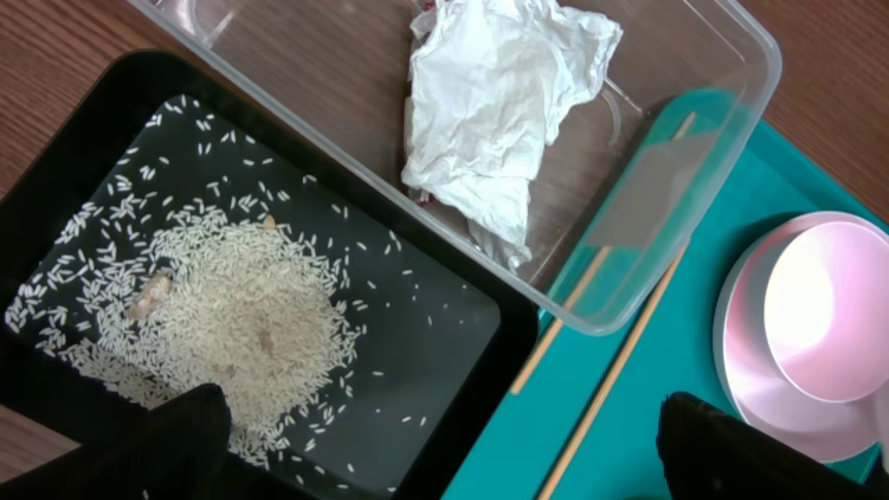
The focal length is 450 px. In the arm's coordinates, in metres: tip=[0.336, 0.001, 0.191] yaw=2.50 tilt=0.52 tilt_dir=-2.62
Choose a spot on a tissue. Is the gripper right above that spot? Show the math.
Tissue: pixel (514, 54)
Going straight down, the gripper lands at: (379, 308)
Offset right in the image ≈ 0.071 m
Offset up in the image ≈ 0.149 m
Image right, in the arm's axes = (cos(yaw), sin(yaw)) = (cos(2.50), sin(2.50)) = (-0.801, 0.598)
Image up, in the arm's axes = (-sin(yaw), cos(yaw)) = (-0.598, -0.801)
Move = offset right × image right + offset up × image up = 0.071 × (-0.801, 0.598) + 0.149 × (-0.598, -0.801) = (-0.146, -0.077) m
New position = tip + move = (0.336, 0.001) + (-0.146, -0.077) = (0.190, -0.076) m
Length of the move = √((-0.146)² + (-0.077)²) = 0.165 m
Lined up (within 0.02 m)? 0.165 ≥ 0.02, so no
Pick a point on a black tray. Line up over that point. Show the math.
Black tray: pixel (65, 402)
Going straight down, the gripper lands at: (379, 308)
Offset right in the image ≈ -0.168 m
Offset up in the image ≈ -0.048 m
Image right, in the arm's axes = (cos(yaw), sin(yaw)) = (cos(2.50), sin(2.50)) = (-0.801, 0.598)
Image up, in the arm's axes = (-sin(yaw), cos(yaw)) = (-0.598, -0.801)
Move = offset right × image right + offset up × image up = -0.168 × (-0.801, 0.598) + (-0.048) × (-0.598, -0.801) = (0.163, -0.062) m
New position = tip + move = (0.336, 0.001) + (0.163, -0.062) = (0.499, -0.061) m
Length of the move = √(0.163² + (-0.062)²) = 0.174 m
Already lined up (within 0.02 m)? 0.174 ≥ 0.02, so no
